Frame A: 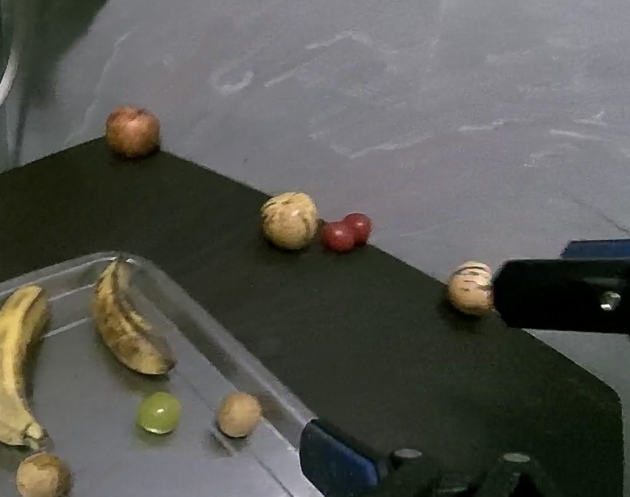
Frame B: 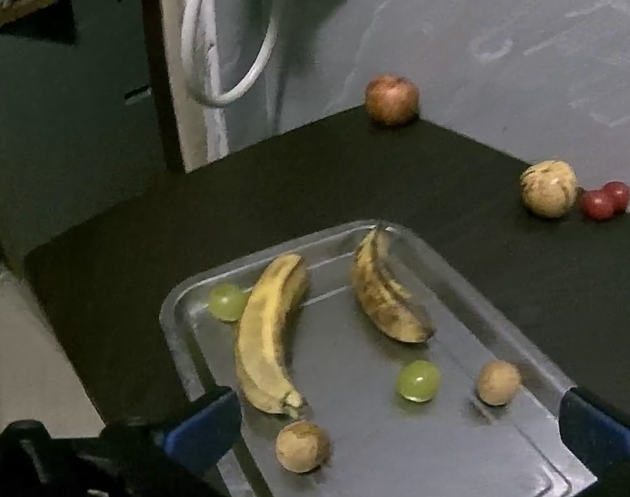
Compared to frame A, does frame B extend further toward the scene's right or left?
left
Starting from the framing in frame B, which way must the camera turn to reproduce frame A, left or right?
right
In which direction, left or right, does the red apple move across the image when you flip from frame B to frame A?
left
